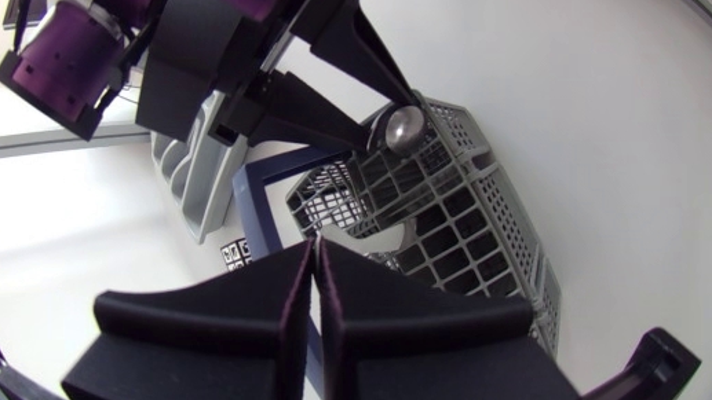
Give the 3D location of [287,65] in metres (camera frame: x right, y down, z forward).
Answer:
(-0.092, -0.186, 0.394)

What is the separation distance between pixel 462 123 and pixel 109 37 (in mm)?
236

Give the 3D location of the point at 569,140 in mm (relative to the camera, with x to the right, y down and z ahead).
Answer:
(190, -45, 225)

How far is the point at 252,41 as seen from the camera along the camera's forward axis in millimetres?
127

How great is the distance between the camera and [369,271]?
0.238ft

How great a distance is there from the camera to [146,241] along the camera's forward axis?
752 mm

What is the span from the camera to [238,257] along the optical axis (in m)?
0.449

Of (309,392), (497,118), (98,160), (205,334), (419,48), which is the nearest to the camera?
(205,334)

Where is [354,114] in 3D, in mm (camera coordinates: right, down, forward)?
(-1, -98, 350)

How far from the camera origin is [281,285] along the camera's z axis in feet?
0.208

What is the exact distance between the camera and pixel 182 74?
92 mm

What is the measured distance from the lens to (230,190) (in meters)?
0.504

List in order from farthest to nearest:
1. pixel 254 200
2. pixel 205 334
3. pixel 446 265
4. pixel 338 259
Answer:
pixel 446 265 → pixel 254 200 → pixel 338 259 → pixel 205 334

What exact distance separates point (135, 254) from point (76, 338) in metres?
0.316

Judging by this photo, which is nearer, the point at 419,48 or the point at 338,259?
the point at 338,259

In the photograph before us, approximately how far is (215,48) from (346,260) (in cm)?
9.0

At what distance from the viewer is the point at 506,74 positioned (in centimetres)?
24.6

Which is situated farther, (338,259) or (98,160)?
(98,160)

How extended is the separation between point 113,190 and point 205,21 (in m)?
1.032

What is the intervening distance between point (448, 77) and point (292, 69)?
0.714 ft

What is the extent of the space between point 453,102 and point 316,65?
185 mm

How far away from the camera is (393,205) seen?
200mm

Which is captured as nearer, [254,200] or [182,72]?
[182,72]
